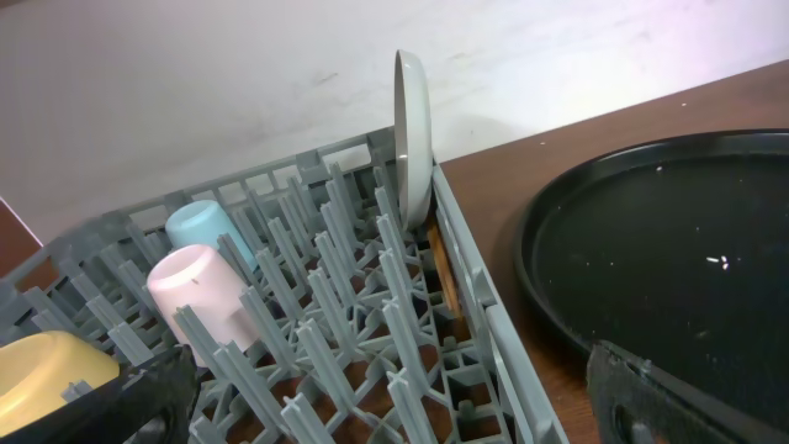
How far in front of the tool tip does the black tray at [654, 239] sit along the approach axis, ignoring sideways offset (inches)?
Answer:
approximately 9.3 in
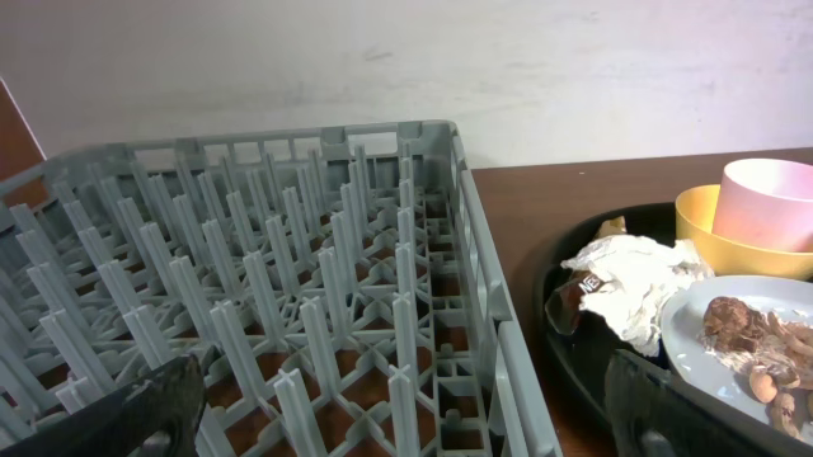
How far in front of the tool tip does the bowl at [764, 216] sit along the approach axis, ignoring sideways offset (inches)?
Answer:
approximately 8.8 in
